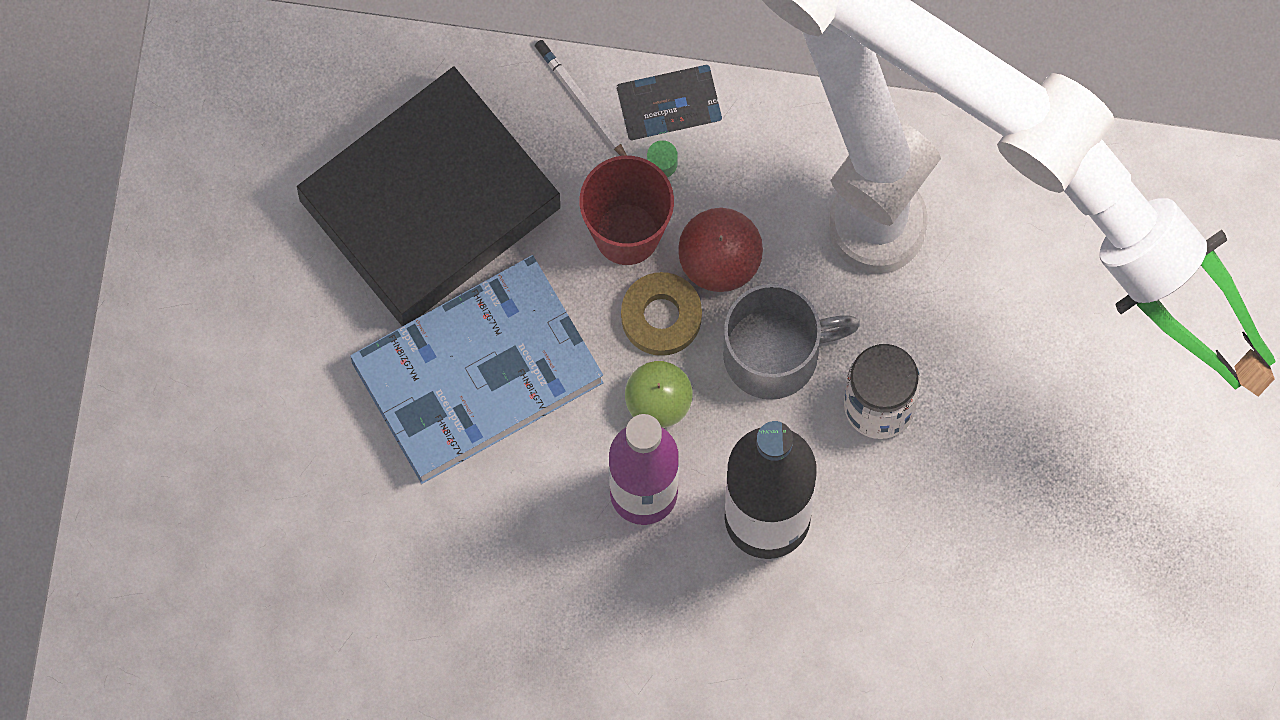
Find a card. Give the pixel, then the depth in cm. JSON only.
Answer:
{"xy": [669, 102], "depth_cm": 530.1}

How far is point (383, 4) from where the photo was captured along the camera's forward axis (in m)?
6.089

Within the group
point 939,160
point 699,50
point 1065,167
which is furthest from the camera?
point 699,50

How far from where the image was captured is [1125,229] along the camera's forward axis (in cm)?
480.1

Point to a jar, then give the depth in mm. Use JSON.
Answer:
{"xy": [882, 391], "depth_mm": 5126}

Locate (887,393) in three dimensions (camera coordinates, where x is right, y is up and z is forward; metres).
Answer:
(0.214, -0.029, 5.126)

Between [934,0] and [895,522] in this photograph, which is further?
[934,0]

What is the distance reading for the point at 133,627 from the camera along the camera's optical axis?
204.19 inches

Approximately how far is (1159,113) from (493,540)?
115.6 cm

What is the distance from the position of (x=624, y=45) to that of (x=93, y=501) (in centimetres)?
107.9

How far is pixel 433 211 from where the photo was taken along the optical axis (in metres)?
5.225

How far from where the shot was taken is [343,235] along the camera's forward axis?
5.219 meters

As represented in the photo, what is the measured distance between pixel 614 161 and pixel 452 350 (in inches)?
8.73

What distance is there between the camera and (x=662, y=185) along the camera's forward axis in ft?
17.017

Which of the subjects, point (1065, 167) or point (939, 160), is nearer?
point (1065, 167)

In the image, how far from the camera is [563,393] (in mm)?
5206

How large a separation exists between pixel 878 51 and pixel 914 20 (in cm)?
3.9

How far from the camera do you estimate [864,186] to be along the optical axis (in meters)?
5.052

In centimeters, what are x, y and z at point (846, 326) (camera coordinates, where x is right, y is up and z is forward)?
(18.1, 2.9, 518.7)
